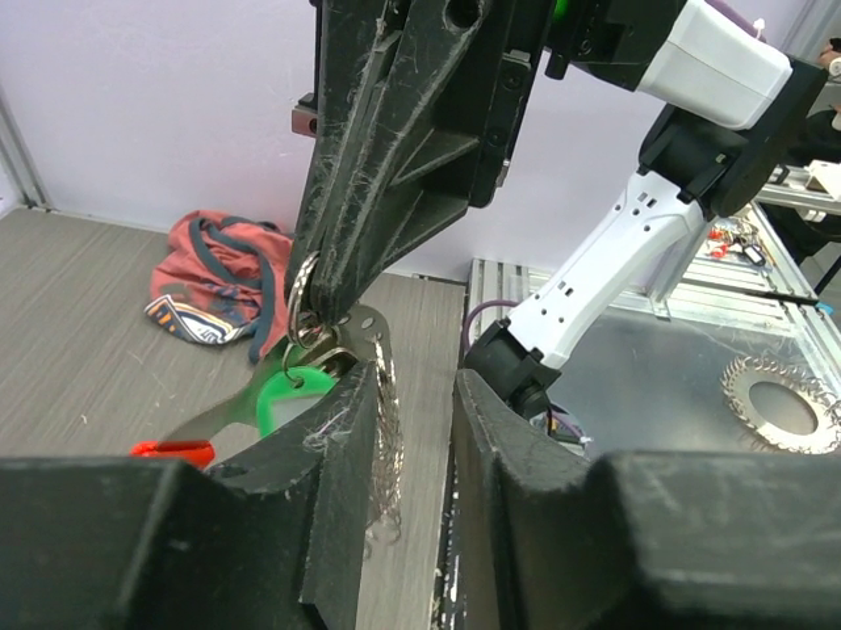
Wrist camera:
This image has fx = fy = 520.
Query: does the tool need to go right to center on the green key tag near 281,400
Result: no
